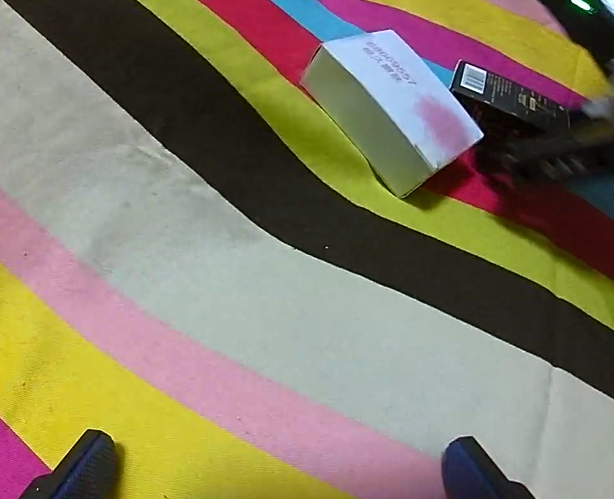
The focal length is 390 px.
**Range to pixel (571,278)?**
17.8 cm

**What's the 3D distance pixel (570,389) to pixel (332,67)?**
18.6 cm

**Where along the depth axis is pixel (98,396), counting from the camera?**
11.0 cm

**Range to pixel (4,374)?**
10.6 cm

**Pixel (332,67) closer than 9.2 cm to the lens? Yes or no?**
no

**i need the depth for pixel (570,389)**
12.8 cm

